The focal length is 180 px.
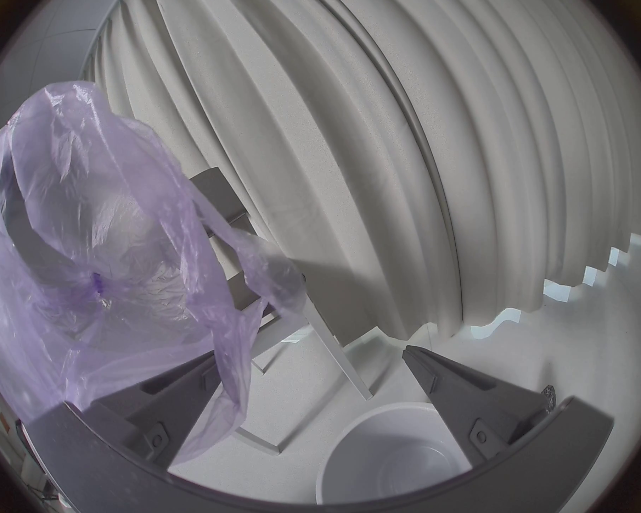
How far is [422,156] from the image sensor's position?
28.5 cm

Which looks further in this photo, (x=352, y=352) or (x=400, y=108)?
(x=352, y=352)

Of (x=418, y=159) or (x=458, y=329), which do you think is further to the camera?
(x=458, y=329)

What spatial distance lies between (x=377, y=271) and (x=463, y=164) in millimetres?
309

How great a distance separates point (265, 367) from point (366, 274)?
0.64m

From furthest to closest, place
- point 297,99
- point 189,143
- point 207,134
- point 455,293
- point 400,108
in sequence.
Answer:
point 189,143 → point 207,134 → point 455,293 → point 297,99 → point 400,108

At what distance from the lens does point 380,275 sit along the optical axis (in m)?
0.45

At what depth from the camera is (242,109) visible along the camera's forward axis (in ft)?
1.27

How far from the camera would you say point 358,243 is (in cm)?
45.9

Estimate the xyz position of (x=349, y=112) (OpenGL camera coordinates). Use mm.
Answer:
(66, 317, -339)

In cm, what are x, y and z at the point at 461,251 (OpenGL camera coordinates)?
(32.4, 1.2, -35.9)

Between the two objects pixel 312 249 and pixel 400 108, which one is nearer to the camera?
pixel 400 108

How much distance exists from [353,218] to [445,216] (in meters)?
0.20

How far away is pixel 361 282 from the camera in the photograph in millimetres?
553

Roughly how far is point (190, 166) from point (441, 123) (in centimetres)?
80.3

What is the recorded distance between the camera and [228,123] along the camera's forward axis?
0.39 meters

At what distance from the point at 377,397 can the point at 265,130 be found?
0.80 m

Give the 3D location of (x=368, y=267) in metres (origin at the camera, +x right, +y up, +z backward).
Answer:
(0.127, -0.028, -0.480)

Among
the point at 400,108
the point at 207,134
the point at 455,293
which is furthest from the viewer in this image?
the point at 207,134

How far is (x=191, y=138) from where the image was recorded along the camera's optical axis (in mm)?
552

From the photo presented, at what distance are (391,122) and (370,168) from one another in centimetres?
12.2

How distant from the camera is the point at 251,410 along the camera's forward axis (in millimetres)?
536

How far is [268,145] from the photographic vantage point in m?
0.43
